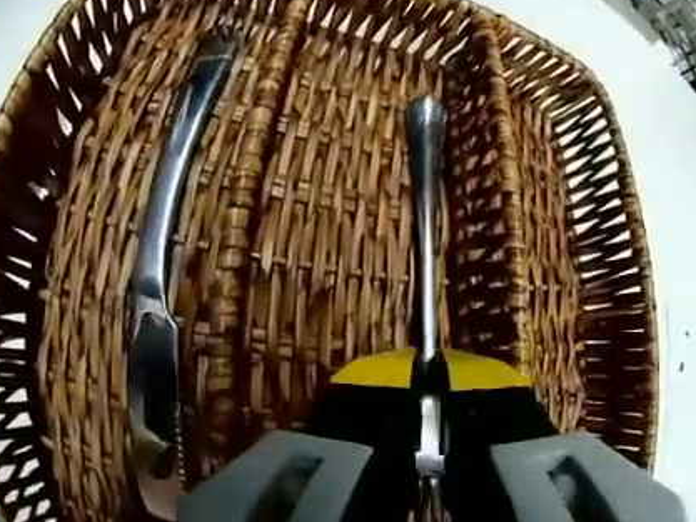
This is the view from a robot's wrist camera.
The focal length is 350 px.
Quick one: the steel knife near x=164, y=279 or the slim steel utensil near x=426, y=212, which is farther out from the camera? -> the slim steel utensil
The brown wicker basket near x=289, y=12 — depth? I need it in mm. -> approx. 96 mm
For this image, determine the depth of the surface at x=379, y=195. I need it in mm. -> approx. 140 mm
